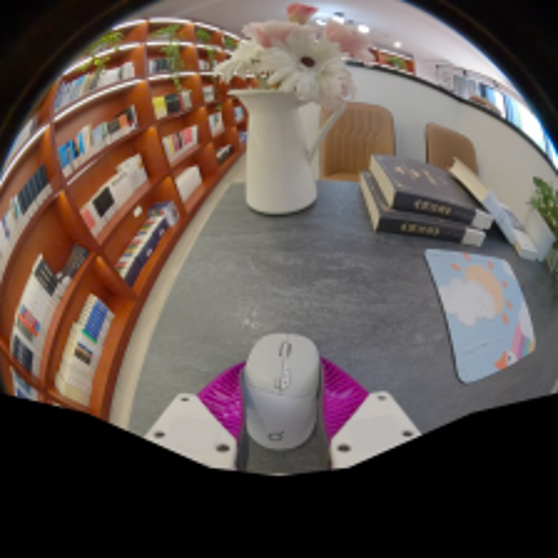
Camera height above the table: 20.3 cm
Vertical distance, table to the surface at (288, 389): 7.5 cm
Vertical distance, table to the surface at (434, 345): 0.0 cm
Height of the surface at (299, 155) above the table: 9.2 cm
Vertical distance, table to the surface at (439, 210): 4.5 cm
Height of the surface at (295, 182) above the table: 5.3 cm
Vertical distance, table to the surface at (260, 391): 7.4 cm
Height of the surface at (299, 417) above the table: 5.8 cm
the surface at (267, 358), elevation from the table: 7.4 cm
